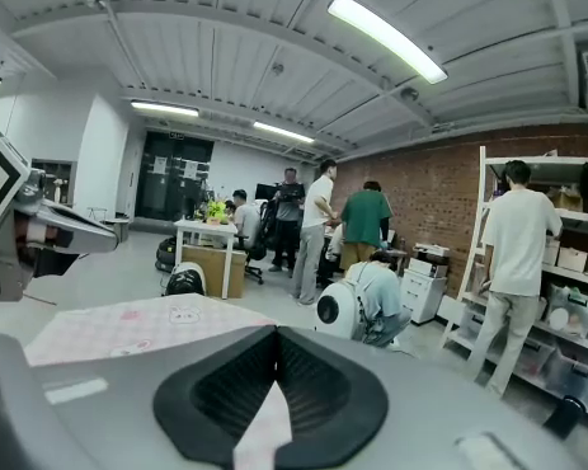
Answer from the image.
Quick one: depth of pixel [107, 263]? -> around 1.92 m
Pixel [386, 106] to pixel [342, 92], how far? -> around 0.72 m
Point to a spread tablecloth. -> [142, 325]
